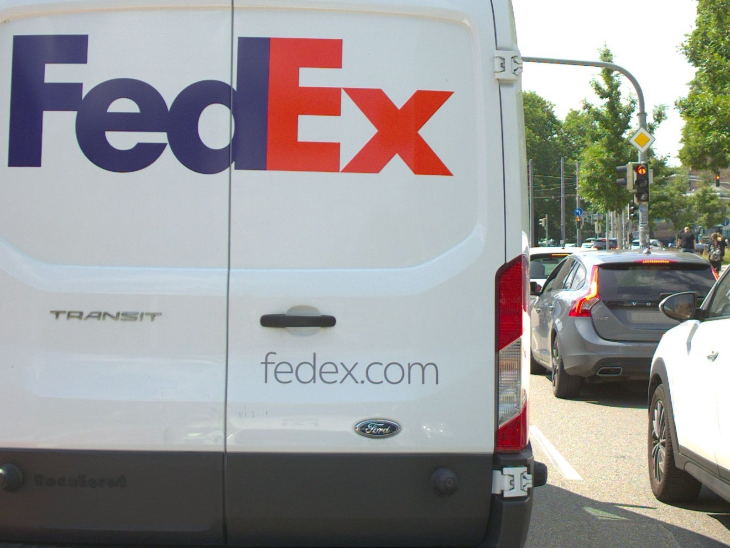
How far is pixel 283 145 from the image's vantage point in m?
4.93

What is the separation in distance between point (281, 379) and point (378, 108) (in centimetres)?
91

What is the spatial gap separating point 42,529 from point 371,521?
1025 millimetres

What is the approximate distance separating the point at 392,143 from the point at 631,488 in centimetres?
554

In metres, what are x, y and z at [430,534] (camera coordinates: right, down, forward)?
(0.20, 0.81, 4.88)

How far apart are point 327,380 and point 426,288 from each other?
0.43 m

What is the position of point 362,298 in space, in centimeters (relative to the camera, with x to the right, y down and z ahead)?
(-1, 8, 491)

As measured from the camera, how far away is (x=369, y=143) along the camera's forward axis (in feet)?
16.3

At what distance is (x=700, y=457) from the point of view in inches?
333

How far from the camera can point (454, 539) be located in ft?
15.9

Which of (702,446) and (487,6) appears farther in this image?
(702,446)

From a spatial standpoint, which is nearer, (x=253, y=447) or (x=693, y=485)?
(x=253, y=447)

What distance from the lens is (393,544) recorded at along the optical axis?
4861mm

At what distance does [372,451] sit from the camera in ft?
15.9

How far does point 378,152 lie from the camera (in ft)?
16.2

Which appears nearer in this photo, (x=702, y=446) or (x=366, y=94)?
(x=366, y=94)

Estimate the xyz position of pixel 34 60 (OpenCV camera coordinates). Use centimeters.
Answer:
(-106, -68, 502)

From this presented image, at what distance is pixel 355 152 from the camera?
4.94 metres

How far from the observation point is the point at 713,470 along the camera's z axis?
8478 mm

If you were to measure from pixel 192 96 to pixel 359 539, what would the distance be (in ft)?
4.86

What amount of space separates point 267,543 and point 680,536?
13.4 ft
